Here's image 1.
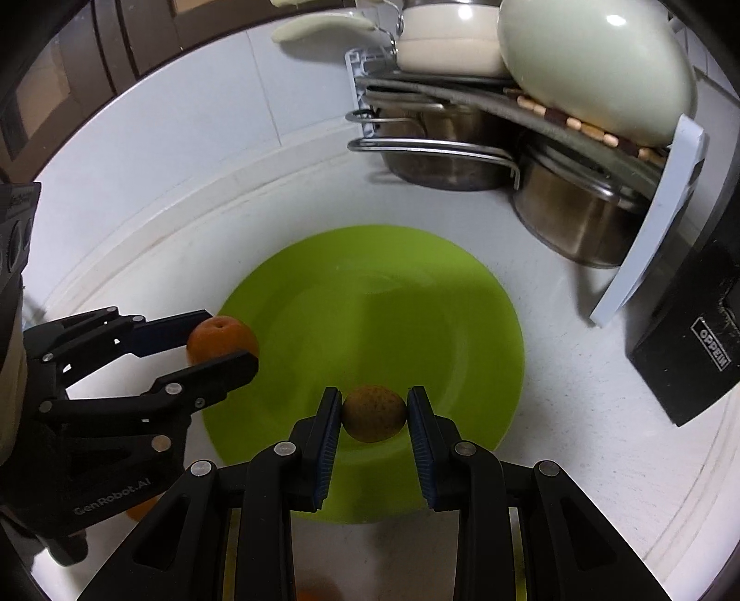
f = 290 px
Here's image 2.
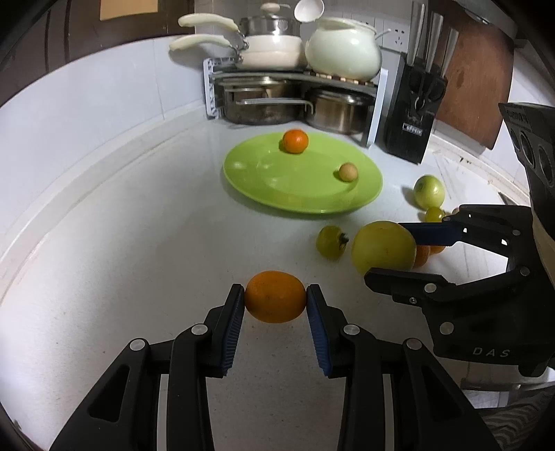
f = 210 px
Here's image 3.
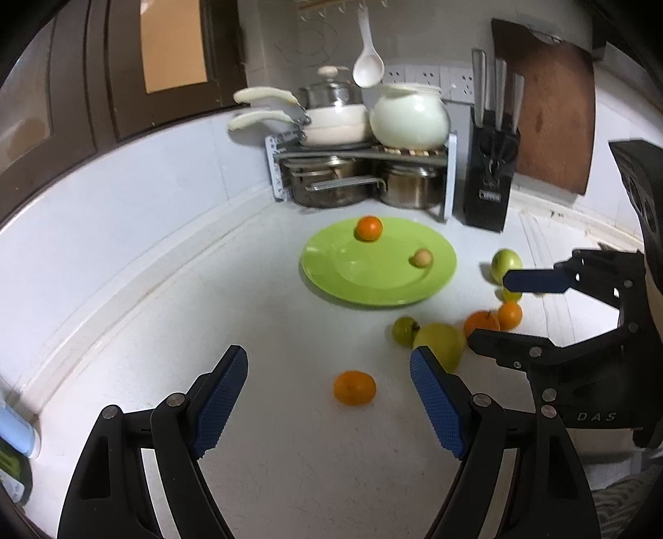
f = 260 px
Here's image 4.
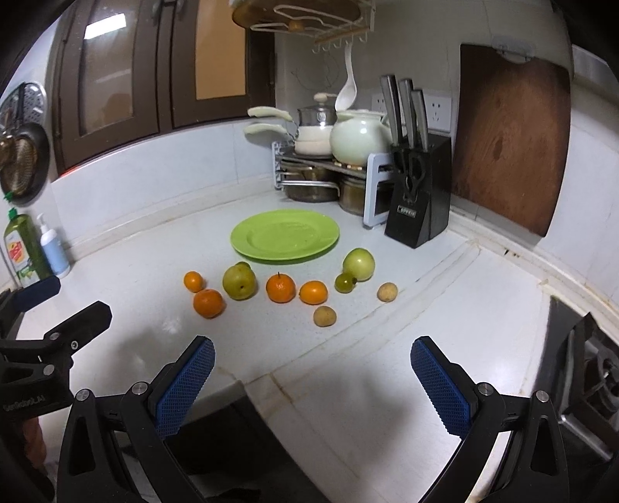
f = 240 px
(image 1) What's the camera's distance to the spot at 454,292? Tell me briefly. Looks like 7.6 in.
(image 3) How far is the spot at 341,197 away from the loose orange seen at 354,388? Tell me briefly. Estimated: 16.6 in.
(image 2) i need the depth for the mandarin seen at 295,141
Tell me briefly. Estimated at 12.0 in.
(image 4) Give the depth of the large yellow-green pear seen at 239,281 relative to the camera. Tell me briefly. Roughly 12.4 in from the viewpoint.
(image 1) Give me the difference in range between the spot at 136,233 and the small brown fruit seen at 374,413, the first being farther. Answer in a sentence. It's 8.0 in deeper.
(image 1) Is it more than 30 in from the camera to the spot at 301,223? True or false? False
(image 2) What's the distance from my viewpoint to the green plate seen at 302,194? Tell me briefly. Roughly 9.8 in.
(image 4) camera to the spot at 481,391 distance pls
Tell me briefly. 2.4 in.
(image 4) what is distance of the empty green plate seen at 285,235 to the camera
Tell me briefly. About 19.3 in.
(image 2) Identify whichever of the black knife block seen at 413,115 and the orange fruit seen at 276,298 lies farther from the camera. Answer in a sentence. I'd go with the black knife block.
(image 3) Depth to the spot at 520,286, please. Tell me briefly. 5.9 in or so.
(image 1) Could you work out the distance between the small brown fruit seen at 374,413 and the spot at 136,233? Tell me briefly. About 17.9 in apart.
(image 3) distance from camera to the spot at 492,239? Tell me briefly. Roughly 15.4 in from the viewpoint.
